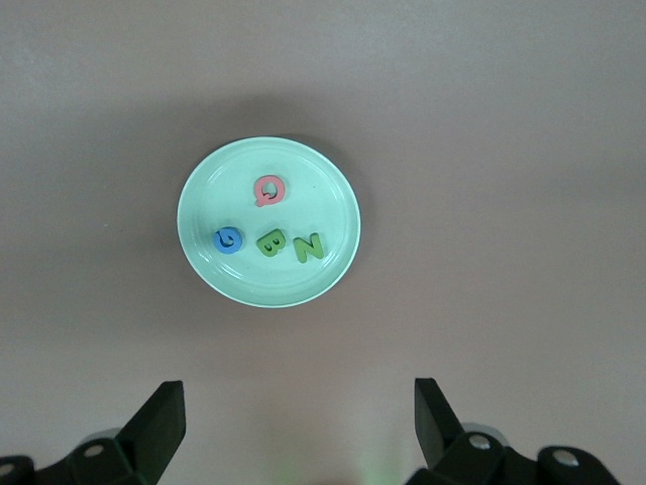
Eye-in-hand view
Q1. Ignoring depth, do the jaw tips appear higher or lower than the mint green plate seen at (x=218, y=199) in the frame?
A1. lower

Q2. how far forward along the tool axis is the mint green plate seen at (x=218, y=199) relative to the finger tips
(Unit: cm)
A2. 28.0 centimeters

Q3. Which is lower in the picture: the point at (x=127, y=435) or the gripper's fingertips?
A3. the point at (x=127, y=435)

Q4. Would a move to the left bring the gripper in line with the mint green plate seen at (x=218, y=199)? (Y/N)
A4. Y

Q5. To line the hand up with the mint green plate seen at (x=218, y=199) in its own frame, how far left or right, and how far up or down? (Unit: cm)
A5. 10.5 centimeters left, 7.7 centimeters up

